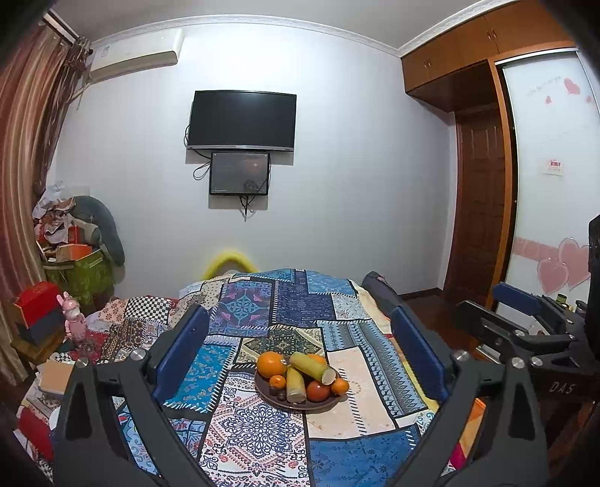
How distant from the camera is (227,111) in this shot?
1312 millimetres

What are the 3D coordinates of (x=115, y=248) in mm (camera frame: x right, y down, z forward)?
(-1310, 49, 1239)

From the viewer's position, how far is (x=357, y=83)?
154.9 centimetres

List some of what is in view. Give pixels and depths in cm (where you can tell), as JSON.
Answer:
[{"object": "pink figurine", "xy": [73, 318]}, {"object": "patchwork cloth", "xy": [263, 431], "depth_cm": 29.0}, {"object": "TV", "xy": [242, 121], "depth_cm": 135.6}, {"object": "brown plate", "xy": [263, 392], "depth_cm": 38.3}, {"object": "red tomato", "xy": [318, 390], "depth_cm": 38.1}]

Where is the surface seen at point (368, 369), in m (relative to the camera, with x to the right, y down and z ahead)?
(0.162, 0.307, 0.478)

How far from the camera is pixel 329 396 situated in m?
0.40

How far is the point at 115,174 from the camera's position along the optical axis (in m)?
1.23

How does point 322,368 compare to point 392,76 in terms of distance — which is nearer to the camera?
point 322,368

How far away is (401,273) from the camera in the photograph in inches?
80.69

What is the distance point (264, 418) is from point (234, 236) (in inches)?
53.47

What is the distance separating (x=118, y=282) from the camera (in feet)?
4.52

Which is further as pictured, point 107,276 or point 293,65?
point 293,65

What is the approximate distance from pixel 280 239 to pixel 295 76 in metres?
1.26

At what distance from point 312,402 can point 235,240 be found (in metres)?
1.34

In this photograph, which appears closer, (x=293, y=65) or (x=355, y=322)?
(x=355, y=322)

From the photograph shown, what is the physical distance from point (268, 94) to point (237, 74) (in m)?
0.32

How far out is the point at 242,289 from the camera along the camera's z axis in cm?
80.9

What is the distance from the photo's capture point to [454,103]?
1575 mm
